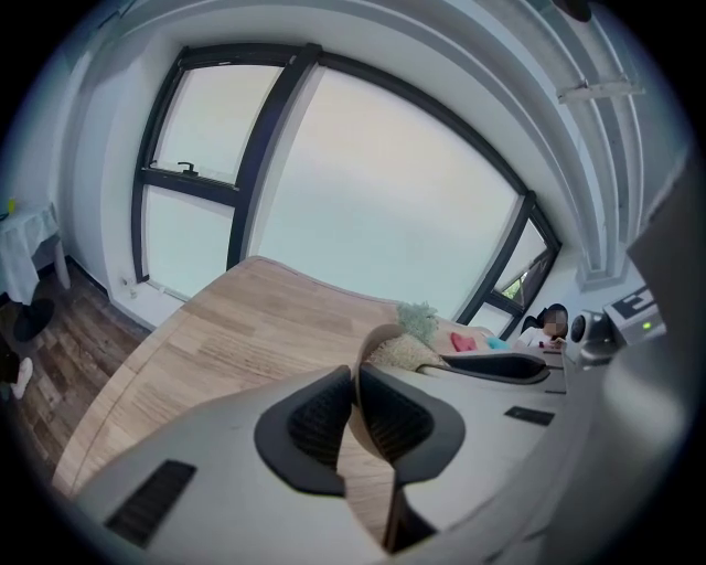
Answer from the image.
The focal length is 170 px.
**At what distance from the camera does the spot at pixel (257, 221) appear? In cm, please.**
Around 79.1cm.

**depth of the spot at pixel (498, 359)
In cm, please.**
Approximately 9.8cm.

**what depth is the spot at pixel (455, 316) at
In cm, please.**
I'd say 119.2cm.

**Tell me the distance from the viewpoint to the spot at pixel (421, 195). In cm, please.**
I'd estimate 81.6cm.

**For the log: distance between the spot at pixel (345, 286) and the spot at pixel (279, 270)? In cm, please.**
Approximately 51.6cm.

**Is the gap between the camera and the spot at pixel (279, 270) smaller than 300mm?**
no

